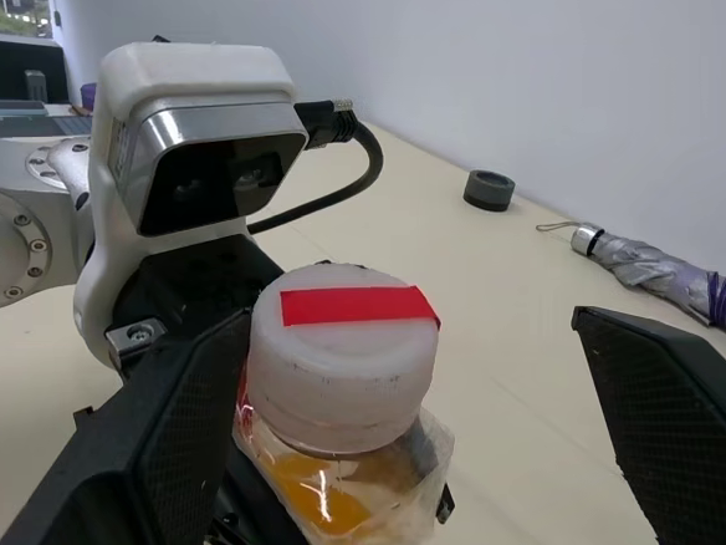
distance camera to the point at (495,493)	27.5cm
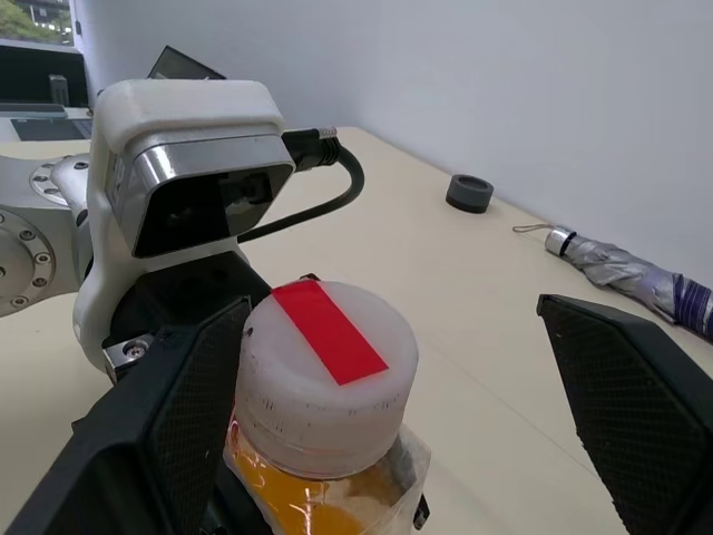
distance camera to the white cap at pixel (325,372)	9.1cm
